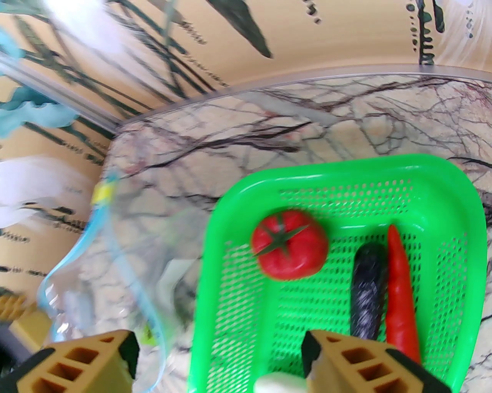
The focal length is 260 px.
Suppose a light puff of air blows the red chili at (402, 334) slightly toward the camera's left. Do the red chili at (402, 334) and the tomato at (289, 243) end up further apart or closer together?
Closer together.

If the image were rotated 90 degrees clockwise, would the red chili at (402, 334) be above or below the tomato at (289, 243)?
Below.

